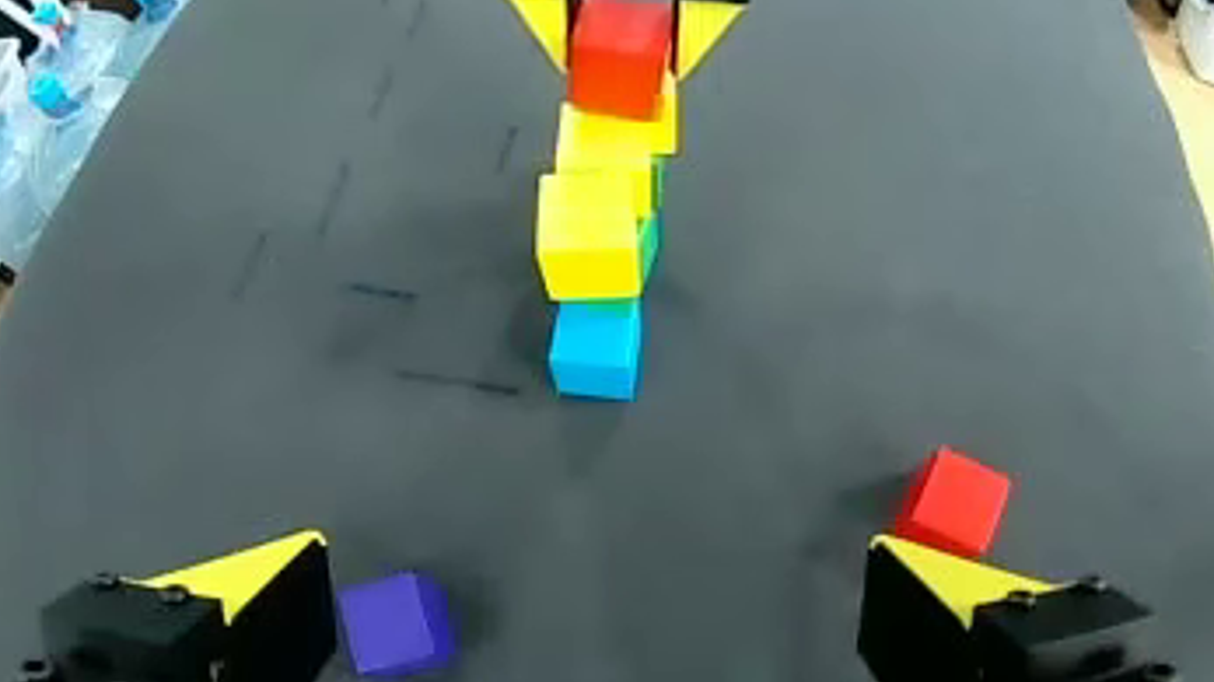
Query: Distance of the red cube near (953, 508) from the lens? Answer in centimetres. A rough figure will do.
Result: 22 cm
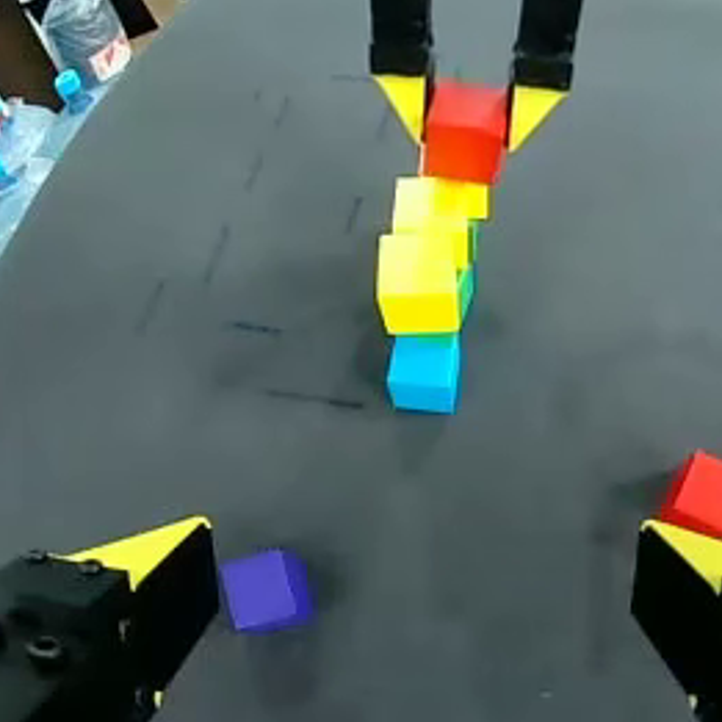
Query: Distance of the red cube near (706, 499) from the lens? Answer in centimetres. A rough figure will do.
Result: 22 cm
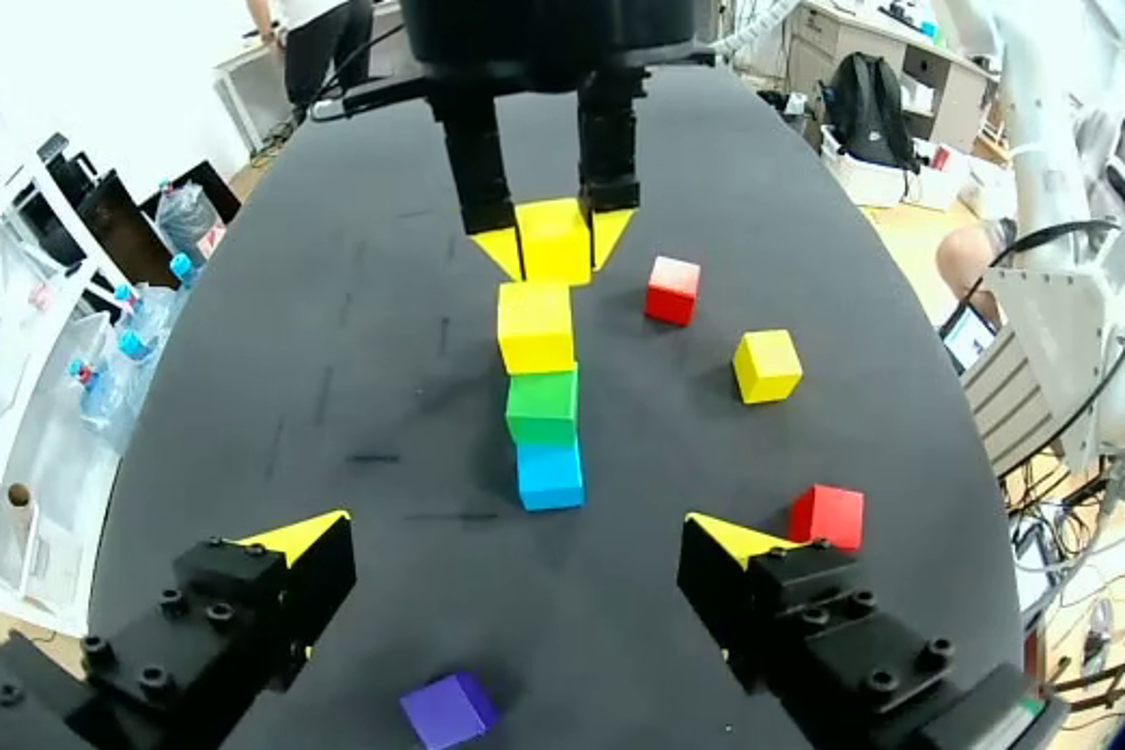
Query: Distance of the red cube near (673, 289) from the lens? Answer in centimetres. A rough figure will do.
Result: 26 cm
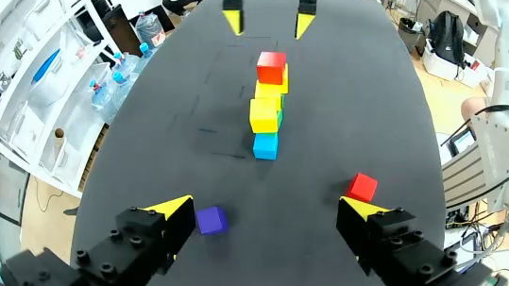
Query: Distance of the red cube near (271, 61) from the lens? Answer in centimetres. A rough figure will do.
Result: 22 cm
